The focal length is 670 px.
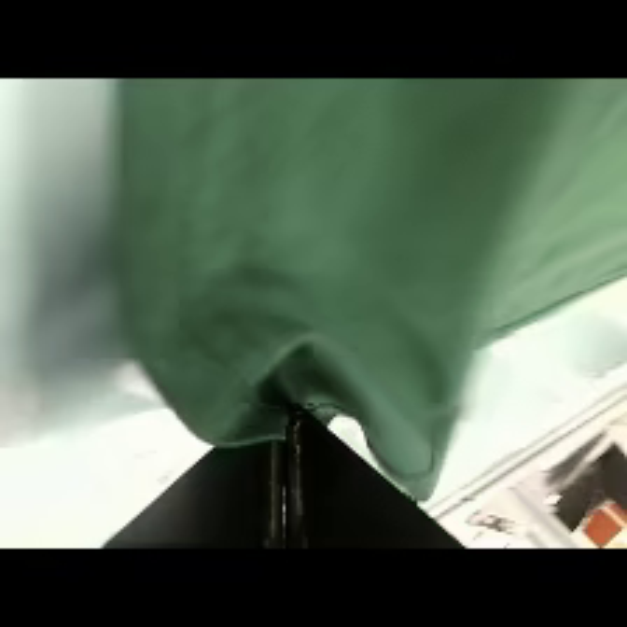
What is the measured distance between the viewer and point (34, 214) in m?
0.108

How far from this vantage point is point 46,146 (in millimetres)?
101
